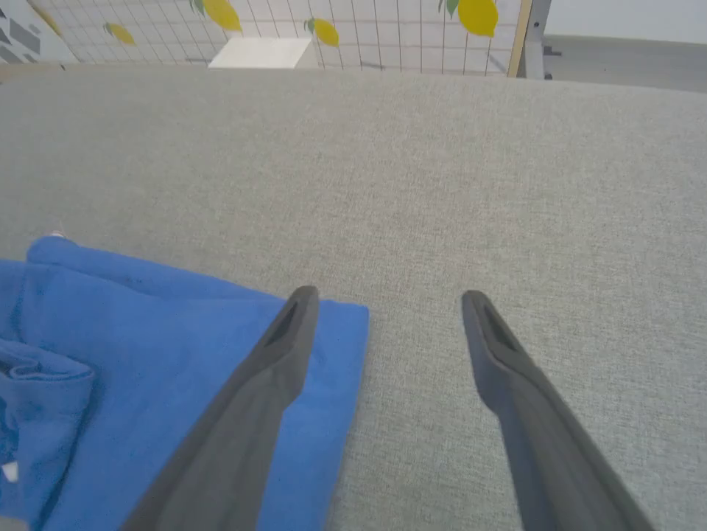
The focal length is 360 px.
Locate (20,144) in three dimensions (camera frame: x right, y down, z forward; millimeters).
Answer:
(-355, -128, 396)

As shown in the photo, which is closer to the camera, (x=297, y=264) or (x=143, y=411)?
(x=143, y=411)

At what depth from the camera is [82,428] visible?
0.626ft

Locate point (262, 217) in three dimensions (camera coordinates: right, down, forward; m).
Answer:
(-0.067, -0.036, 0.279)

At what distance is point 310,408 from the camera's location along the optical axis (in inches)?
7.09

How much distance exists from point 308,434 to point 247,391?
0.118 meters

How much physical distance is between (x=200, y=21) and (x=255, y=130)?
2.597 ft

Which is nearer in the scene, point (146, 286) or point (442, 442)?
point (442, 442)

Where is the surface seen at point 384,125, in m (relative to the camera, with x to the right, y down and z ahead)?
(0.029, -0.124, 0.320)

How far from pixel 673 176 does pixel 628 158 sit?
0.106 feet

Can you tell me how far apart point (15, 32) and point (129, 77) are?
110.7 centimetres

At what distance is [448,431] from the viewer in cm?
18.7

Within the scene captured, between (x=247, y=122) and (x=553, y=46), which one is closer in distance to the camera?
(x=247, y=122)

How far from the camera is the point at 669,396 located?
6.93 inches

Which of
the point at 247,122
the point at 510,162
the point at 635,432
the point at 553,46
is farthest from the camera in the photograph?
the point at 553,46

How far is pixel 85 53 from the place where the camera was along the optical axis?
1.101 m

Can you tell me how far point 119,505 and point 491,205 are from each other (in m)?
0.272

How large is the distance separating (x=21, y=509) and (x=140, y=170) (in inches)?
10.02

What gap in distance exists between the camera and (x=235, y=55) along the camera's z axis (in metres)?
0.877

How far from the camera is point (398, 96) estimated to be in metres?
0.345

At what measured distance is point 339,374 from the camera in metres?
0.189

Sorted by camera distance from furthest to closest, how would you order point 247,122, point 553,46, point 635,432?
point 553,46 > point 247,122 > point 635,432

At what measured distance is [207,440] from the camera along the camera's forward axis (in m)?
0.062
